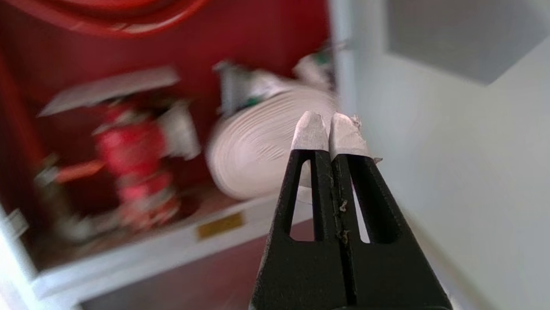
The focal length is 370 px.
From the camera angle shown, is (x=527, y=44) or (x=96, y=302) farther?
(x=96, y=302)

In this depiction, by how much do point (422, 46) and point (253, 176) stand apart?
1.360ft

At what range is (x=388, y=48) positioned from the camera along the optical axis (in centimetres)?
51.9

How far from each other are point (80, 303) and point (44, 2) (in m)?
0.502

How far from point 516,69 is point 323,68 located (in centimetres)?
46.1

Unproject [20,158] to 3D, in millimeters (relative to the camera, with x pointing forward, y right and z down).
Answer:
(658, -426, 5)

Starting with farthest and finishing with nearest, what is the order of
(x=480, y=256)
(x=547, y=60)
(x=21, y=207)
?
(x=21, y=207) > (x=480, y=256) > (x=547, y=60)

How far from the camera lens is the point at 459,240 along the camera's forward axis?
0.465 meters

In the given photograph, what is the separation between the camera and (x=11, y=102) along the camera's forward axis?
2.067 feet

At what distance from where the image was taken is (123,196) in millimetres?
705

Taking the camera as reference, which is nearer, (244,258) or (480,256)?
(480,256)

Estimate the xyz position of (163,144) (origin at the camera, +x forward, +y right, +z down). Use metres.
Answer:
(0.687, -0.198, -0.019)

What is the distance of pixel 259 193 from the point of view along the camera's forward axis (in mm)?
757

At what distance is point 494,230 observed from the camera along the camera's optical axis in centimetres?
39.8

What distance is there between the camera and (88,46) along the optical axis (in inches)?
26.89

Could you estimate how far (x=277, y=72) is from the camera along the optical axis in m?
0.803

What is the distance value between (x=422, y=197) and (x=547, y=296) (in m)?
0.200

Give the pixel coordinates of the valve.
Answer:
(134, 162)
